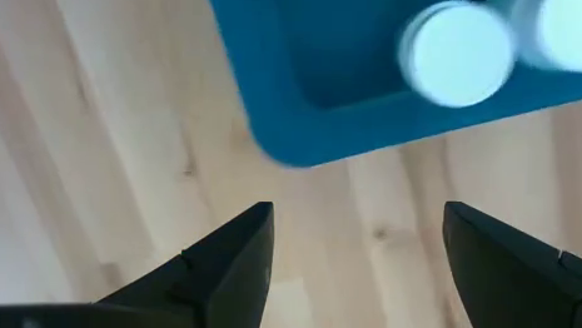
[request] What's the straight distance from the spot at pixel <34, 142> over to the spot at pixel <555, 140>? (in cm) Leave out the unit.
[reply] 30.4
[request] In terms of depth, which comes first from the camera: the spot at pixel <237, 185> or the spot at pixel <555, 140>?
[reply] spot at pixel <555, 140>
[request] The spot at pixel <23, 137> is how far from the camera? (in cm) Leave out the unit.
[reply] 26.3
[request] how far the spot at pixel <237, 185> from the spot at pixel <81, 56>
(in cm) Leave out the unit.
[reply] 11.4
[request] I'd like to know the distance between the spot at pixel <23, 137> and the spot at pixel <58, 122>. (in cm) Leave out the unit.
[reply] 2.7
